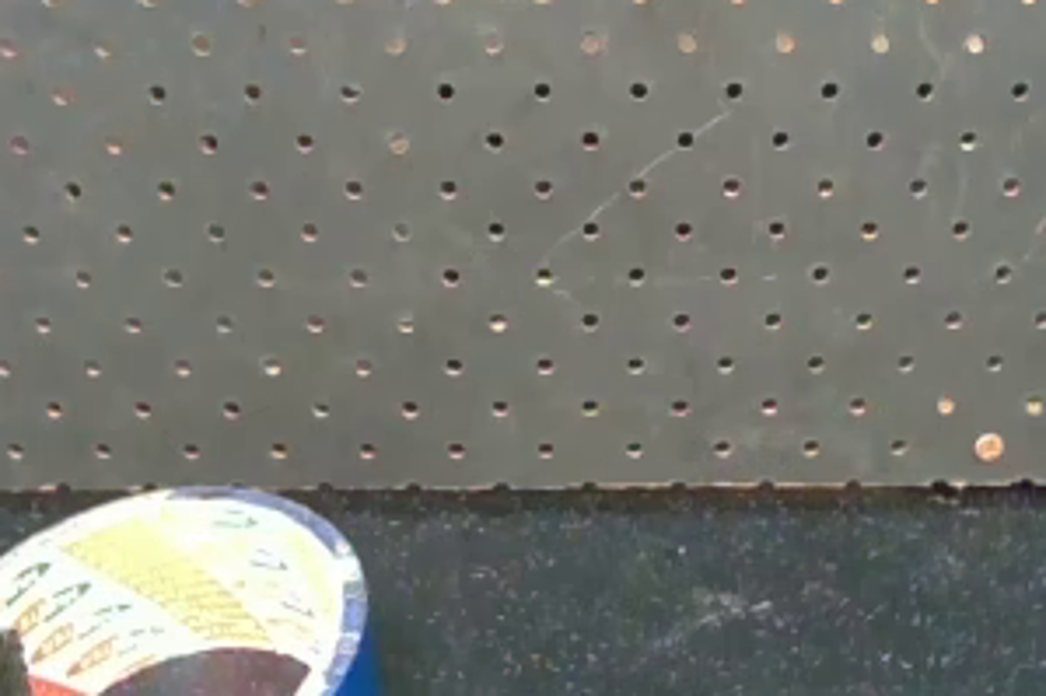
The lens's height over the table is 22.6 cm.
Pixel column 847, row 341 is 4.6 cm above the table.
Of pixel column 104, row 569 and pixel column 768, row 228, pixel column 104, row 569 is lower.
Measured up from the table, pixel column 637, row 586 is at 0.0 cm.
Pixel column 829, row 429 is 2.0 cm above the table.
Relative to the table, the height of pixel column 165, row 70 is 11.9 cm.
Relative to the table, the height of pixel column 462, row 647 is 0.0 cm.
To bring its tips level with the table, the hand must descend 14.9 cm.
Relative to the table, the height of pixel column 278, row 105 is 11.0 cm.
